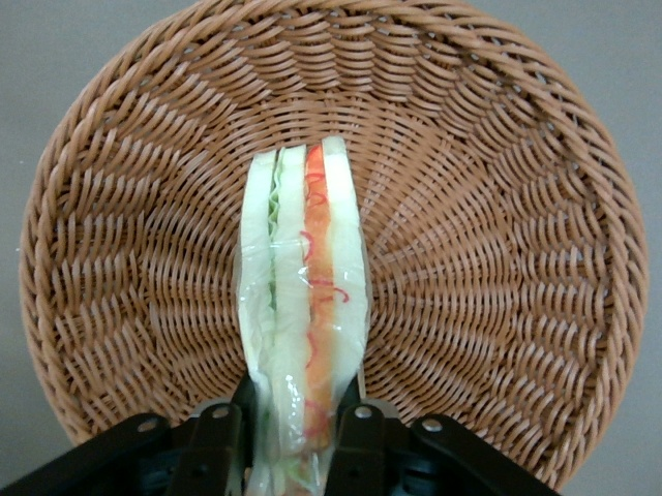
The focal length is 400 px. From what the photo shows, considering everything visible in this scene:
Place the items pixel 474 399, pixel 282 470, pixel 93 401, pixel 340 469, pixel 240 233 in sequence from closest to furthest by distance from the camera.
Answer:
pixel 340 469, pixel 282 470, pixel 240 233, pixel 93 401, pixel 474 399

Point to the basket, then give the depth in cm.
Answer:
(497, 207), 21.9 cm

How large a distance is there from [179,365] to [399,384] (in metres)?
0.132

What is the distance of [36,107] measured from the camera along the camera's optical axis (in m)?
0.231

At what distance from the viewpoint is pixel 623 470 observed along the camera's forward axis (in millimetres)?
258

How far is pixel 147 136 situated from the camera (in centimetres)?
19.8

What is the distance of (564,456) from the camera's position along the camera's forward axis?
0.623ft

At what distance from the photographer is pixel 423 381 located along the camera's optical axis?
23.5 centimetres

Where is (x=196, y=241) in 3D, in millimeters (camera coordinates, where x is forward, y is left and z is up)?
(230, 79, 7)

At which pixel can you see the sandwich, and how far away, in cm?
(304,311), 13.8 cm

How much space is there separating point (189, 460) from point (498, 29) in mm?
186

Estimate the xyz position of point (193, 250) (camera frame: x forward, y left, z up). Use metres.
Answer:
(0.231, 0.081, 0.002)

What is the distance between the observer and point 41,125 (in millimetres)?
233

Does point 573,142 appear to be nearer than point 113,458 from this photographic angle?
No

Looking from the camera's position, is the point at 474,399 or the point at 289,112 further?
the point at 474,399

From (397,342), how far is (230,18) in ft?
0.599

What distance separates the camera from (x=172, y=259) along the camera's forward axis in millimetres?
230

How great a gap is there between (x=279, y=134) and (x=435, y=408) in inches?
7.16

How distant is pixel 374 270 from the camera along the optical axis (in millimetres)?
226
